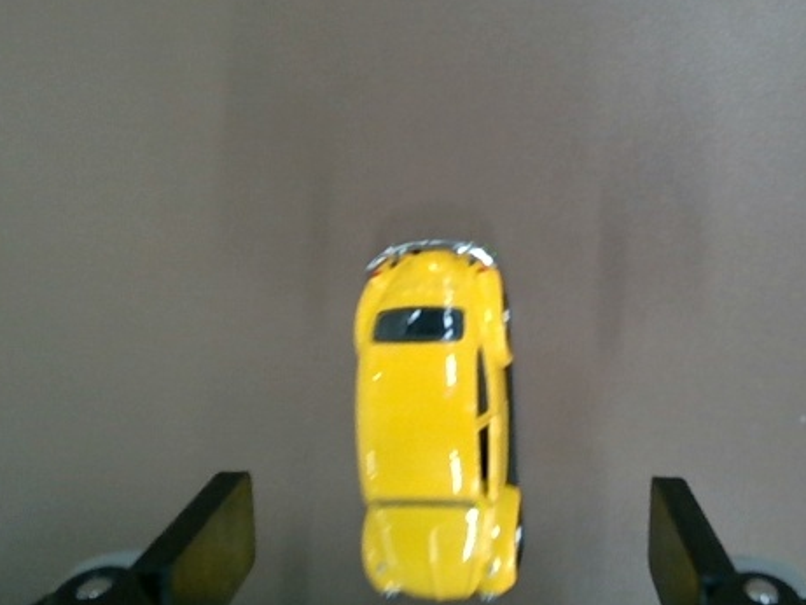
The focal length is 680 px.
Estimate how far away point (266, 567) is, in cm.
22.4
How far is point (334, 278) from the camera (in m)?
0.221
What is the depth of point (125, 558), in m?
0.227
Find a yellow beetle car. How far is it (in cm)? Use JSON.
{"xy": [434, 413], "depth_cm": 17.4}
